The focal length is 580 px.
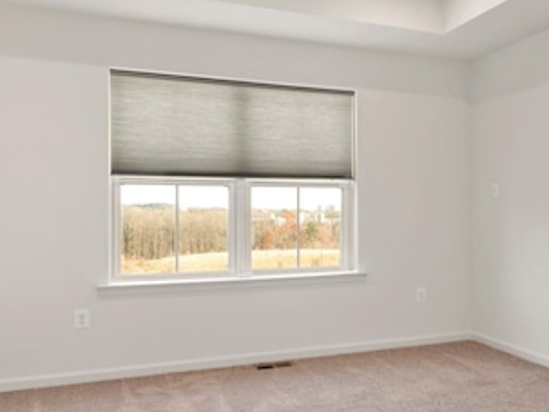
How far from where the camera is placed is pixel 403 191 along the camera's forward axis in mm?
4754

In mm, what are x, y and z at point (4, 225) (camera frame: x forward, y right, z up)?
(4119, -1655, -135)

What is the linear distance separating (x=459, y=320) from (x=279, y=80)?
2.51m

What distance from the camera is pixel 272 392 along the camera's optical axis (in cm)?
372

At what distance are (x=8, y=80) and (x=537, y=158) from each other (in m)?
3.60

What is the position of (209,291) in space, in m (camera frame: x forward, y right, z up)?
(4.40, -0.44, -0.62)

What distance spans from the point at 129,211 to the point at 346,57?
6.60ft

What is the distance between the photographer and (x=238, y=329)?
14.6 ft

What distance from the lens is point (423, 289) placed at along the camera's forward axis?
15.7 ft

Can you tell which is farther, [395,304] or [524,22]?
[395,304]

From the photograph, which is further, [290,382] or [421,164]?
[421,164]

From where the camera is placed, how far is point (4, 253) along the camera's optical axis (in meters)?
4.11

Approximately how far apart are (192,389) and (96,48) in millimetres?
2348

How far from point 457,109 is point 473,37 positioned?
80 cm

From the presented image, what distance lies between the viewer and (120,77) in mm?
4354

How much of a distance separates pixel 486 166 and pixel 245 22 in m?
2.21

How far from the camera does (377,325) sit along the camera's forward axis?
15.4 ft

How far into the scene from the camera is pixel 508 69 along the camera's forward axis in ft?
14.4

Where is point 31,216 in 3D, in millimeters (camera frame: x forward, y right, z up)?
(4152, -1510, -78)

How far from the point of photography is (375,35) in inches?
169

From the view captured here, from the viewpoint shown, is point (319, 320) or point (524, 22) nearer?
point (524, 22)
